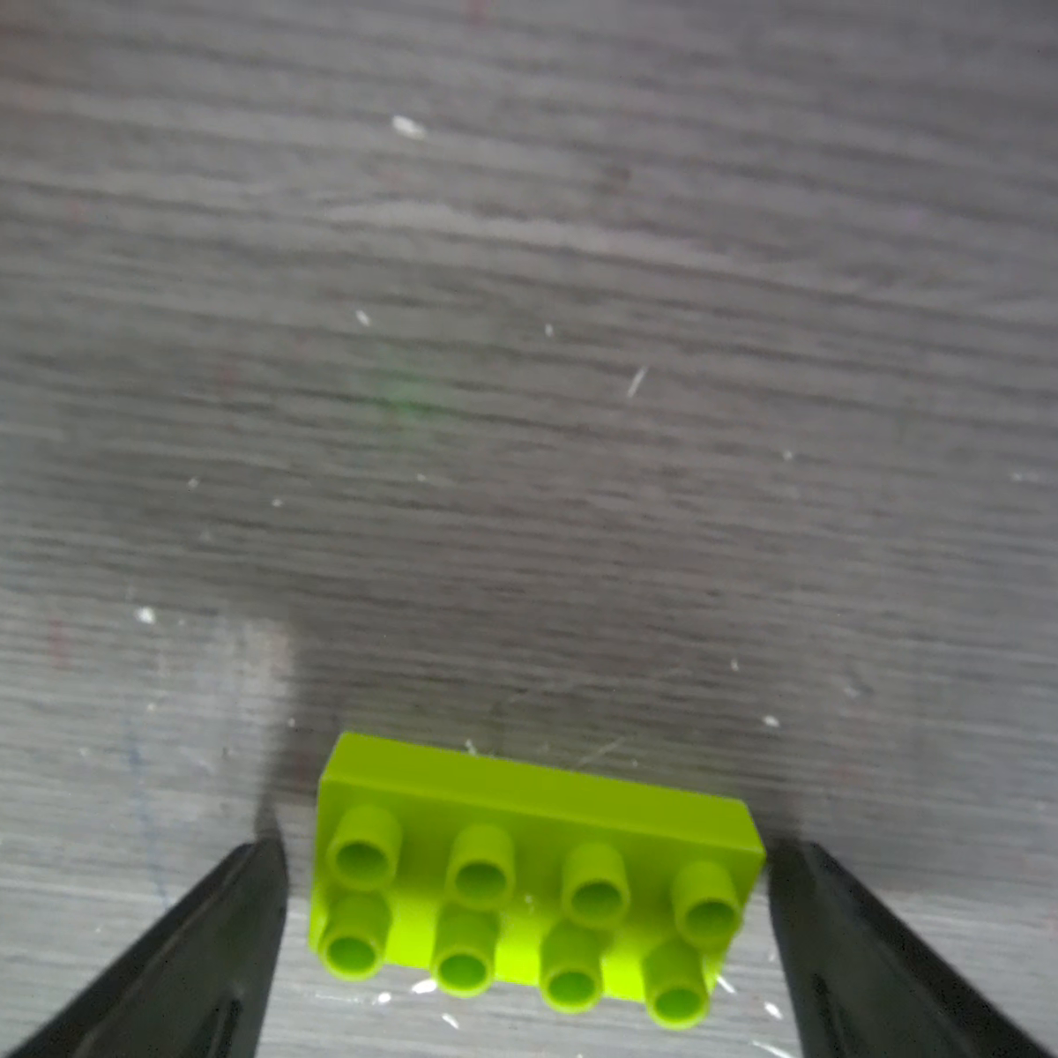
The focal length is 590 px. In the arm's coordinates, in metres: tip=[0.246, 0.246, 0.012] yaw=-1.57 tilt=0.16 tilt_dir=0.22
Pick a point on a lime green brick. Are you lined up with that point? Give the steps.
Lime green brick: pixel (536, 903)
Spot straight below the gripper: (552, 870)
Error right in the image ≈ -0.002 m
Error up in the image ≈ 0.005 m (as if seen from straight overhead; perspective puts the point's pixel below the landing spot)
Image right, in the arm's axes = (cos(yaw), sin(yaw)) = (cos(-1.57), sin(-1.57)) = (0.001, -1.000)
Image up, in the arm's axes = (-sin(yaw), cos(yaw)) = (1.000, 0.001)
Move = error right * image right + error up * image up = -0.002 * (0.001, -1.000) + 0.005 * (1.000, 0.001) = (0.005, 0.002) m
Target = tip + move = (0.246, 0.246) + (0.005, 0.002) = (0.251, 0.248) m
Distance to move = sqrt(0.005^2 + 0.002^2) = 0.005 m
Lined up (within 0.02 m)? 0.005 < 0.02, so yes
